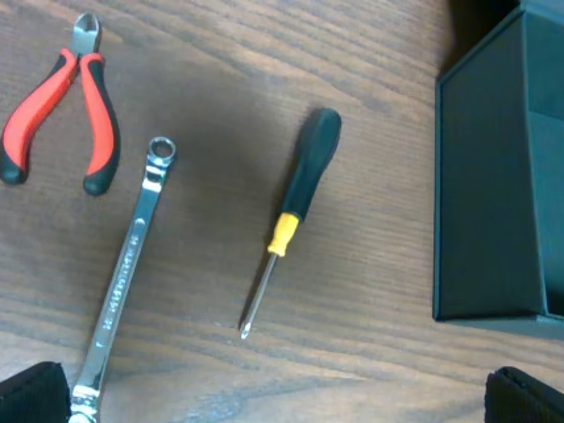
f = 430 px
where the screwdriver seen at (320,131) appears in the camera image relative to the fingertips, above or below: Above.
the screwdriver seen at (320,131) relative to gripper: 1.0 inches to the right, 0.6 inches up, 7.6 inches forward.
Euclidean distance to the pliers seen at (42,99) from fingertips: 8.3 inches.
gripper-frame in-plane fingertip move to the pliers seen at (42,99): 4.9 inches to the left, 1.5 inches up.
